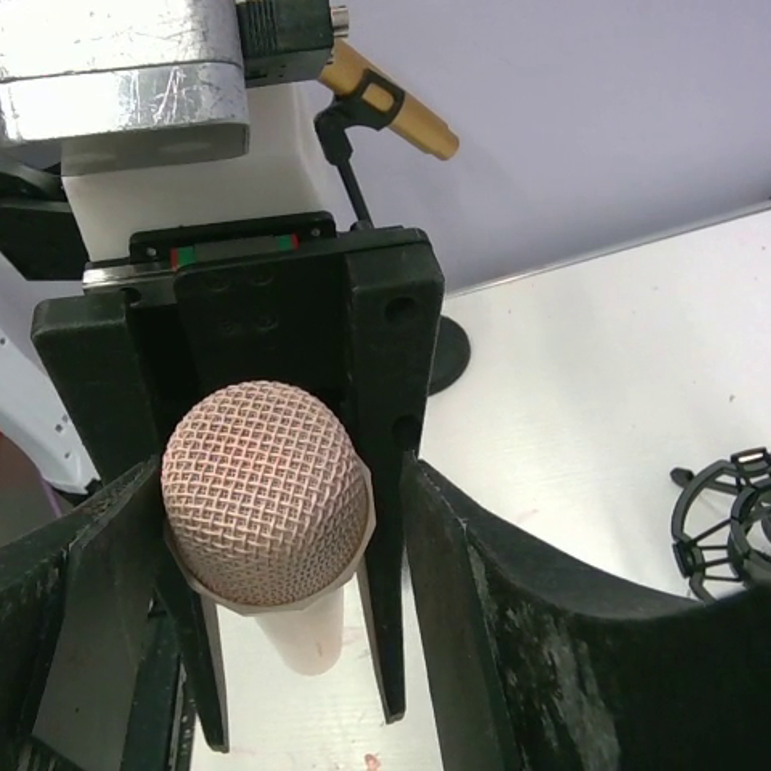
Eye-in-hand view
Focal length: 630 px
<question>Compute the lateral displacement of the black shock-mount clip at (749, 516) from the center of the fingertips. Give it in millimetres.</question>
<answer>226 millimetres to the right</answer>
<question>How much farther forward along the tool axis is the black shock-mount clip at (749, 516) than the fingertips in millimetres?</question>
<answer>69 millimetres</answer>
